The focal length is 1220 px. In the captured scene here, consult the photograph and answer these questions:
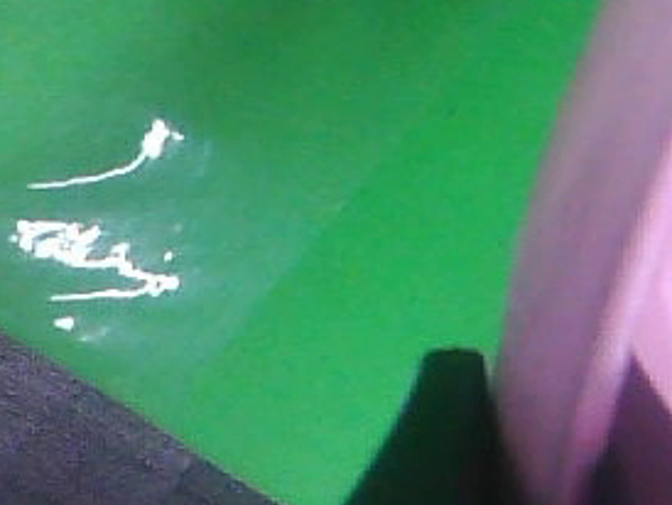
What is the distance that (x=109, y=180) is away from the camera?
0.238m

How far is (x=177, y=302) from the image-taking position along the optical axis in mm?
252

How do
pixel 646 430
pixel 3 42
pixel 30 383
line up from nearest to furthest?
1. pixel 646 430
2. pixel 3 42
3. pixel 30 383

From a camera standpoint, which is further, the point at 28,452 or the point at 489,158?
the point at 28,452

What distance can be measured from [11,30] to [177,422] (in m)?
0.088

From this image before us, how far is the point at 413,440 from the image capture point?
0.097 m

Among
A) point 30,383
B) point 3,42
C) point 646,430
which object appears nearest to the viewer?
point 646,430

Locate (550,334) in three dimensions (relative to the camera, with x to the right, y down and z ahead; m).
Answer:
(0.016, 0.006, 0.093)

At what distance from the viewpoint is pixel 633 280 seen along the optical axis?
0.276ft

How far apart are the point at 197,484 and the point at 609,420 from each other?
1056 millimetres

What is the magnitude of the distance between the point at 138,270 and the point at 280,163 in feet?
0.112

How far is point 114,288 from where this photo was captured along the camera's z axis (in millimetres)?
247

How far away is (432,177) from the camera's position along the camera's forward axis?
0.842 ft

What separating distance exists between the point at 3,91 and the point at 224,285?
0.188ft

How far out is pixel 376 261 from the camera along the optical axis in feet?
0.854

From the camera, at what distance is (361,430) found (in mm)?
276

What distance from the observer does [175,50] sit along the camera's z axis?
0.229 m

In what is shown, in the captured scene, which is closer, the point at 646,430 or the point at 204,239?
the point at 646,430

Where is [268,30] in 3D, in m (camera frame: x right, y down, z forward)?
(-0.013, -0.042, 0.232)

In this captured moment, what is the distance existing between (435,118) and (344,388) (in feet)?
0.204

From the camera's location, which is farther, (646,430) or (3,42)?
(3,42)

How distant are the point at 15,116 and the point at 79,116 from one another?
0.011 meters

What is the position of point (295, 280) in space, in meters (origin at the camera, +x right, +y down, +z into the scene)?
(-0.008, 0.006, 0.257)
